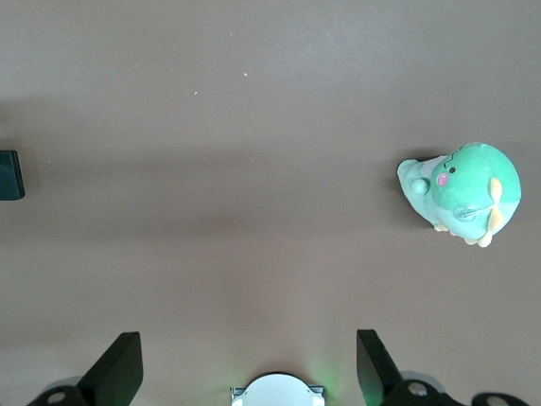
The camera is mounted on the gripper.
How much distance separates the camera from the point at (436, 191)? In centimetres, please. I'd say 48.0 cm.
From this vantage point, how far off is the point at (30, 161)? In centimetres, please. It's about 61.3 cm away.
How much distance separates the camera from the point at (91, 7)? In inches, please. The depth is 21.4 in.
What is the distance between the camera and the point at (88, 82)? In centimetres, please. 57.5 cm from the camera.
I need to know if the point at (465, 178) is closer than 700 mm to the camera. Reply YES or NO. YES
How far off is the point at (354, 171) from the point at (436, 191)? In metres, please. Close to 0.157 m.
